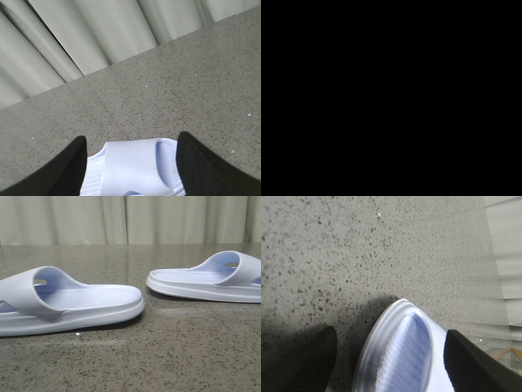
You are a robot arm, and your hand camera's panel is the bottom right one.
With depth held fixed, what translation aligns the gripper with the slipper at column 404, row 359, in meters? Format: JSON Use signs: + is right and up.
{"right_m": 0.011, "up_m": -0.040}
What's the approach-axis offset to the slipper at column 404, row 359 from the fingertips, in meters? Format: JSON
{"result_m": 0.033}
